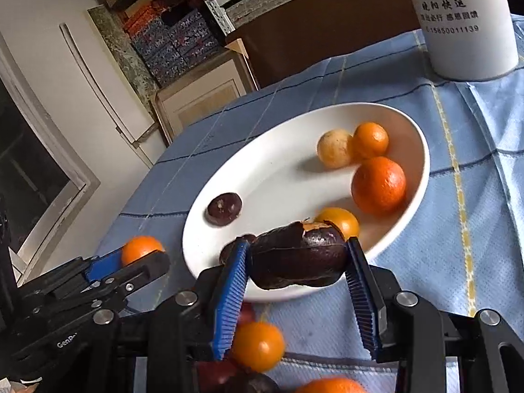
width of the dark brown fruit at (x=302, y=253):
2.4 cm
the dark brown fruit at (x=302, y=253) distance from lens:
10.1 cm
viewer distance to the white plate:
33.2 cm
